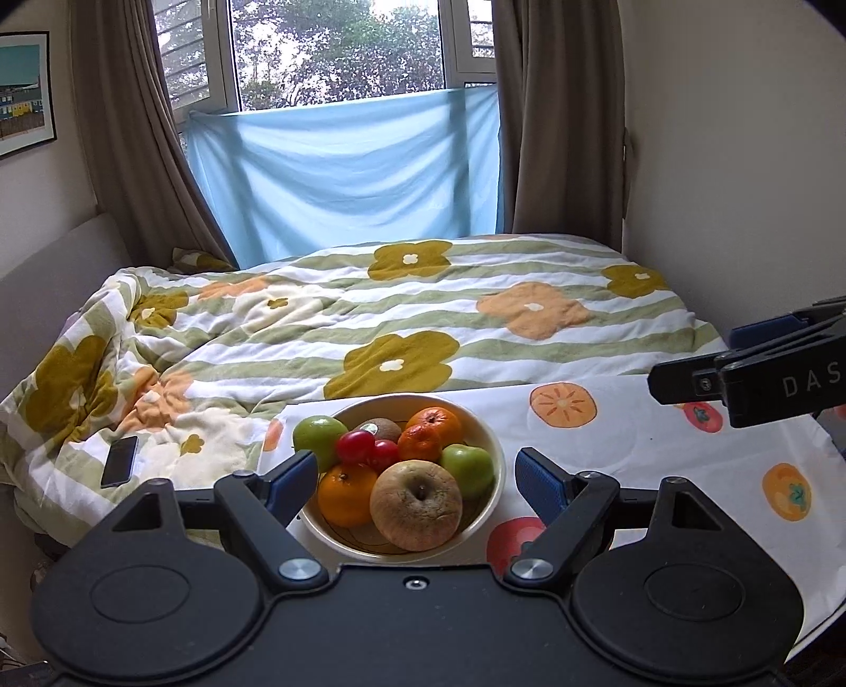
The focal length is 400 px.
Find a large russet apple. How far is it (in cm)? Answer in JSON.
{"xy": [416, 504], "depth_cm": 27.4}
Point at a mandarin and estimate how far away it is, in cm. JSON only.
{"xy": [420, 443], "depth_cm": 33.4}
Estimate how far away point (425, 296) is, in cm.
106.2
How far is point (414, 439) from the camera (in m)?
0.337
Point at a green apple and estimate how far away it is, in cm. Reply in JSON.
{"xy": [468, 467], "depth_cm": 32.6}
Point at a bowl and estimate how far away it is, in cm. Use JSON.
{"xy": [489, 507], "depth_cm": 30.9}
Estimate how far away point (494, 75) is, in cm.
125.5
